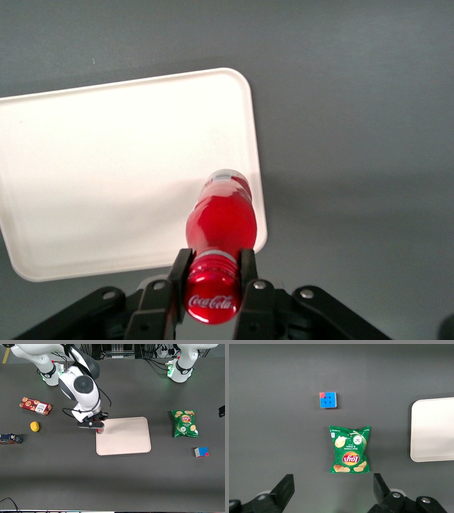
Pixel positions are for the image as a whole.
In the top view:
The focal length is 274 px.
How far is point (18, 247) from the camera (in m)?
0.411
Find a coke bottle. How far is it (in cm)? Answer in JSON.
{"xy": [220, 220], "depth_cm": 17.5}
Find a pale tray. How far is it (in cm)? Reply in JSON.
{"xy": [107, 171], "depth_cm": 39.3}
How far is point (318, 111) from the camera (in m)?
0.387
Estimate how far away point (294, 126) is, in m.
0.390
